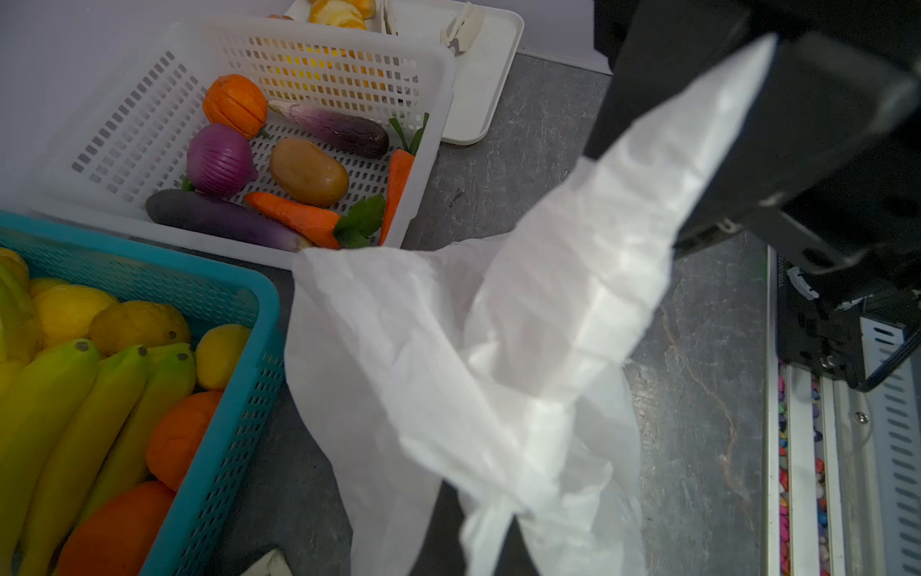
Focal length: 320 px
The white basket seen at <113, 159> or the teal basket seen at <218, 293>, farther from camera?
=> the white basket
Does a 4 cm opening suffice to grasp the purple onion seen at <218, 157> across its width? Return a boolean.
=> false
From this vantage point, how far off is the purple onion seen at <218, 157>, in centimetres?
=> 34.4 cm
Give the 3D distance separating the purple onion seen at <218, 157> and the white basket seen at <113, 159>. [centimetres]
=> 10.2 cm
